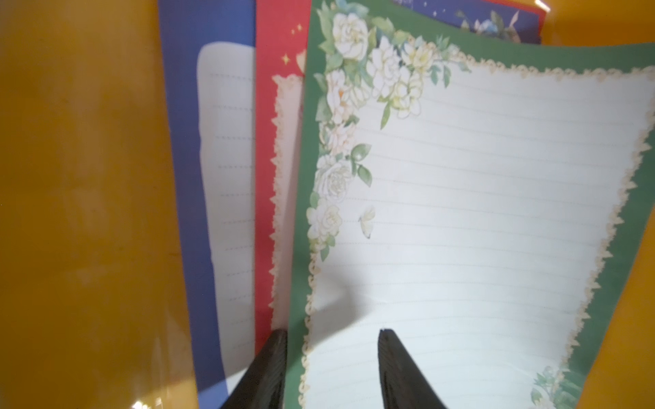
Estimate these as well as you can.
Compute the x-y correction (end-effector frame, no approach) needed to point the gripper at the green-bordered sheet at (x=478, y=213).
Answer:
6.9 cm to the right, 3.8 cm up
